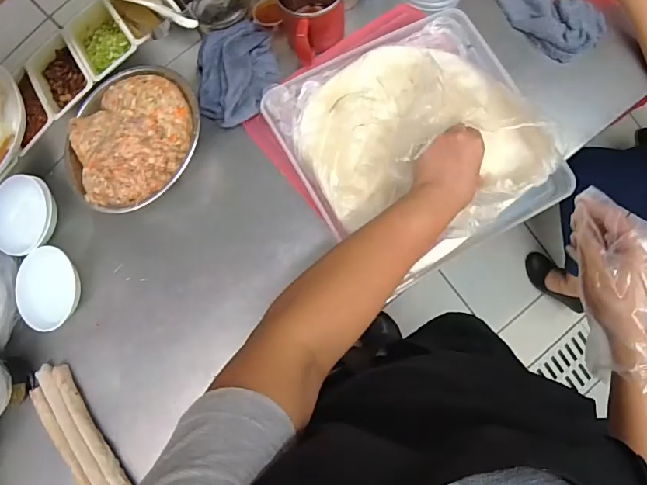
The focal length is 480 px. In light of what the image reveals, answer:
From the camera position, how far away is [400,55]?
0.58 meters

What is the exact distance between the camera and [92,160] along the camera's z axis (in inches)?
20.42

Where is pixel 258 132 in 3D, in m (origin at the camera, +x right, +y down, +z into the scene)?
(-0.088, -0.144, 0.614)

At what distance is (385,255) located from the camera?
15.80 inches

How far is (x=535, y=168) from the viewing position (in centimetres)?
54.5

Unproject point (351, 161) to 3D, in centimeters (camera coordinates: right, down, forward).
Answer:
(3.2, -9.7, 56.7)

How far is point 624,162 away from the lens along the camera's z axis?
140.9 centimetres

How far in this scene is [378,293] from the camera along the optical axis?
1.295 ft

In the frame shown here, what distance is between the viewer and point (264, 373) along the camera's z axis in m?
0.30

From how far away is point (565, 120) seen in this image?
60.3 cm

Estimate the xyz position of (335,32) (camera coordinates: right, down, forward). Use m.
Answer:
(0.007, -0.285, 0.606)

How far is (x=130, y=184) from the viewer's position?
1.825 feet
